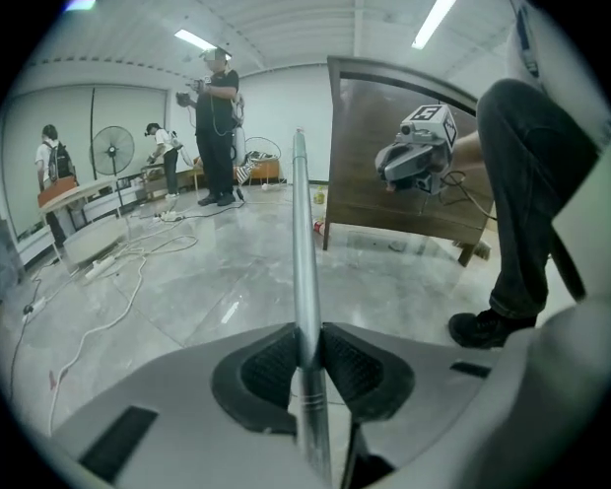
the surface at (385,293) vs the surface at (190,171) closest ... surface at (385,293)
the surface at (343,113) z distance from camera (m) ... 0.403
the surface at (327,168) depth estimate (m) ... 3.060
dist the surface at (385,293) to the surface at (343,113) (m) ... 0.620
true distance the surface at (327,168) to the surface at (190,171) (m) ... 2.961
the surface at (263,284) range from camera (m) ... 0.458
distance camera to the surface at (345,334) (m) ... 0.082
